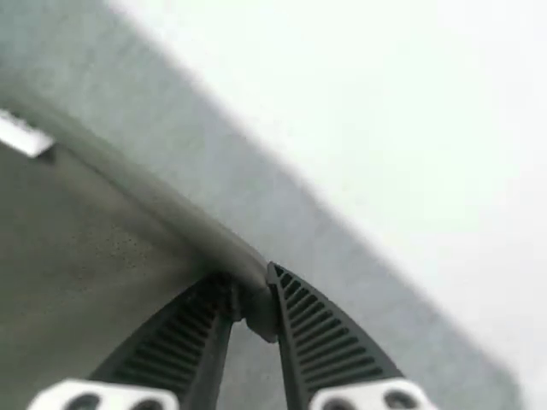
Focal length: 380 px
delta depth the point at <454, 321> vs the point at <326, 121>? Use meters. Answer: 0.064
delta depth the point at <394, 236> vs the point at <434, 53>? Use meters. Answer: 0.053
delta depth the point at <395, 287> vs the point at <170, 325>? Use meters. Answer: 0.289
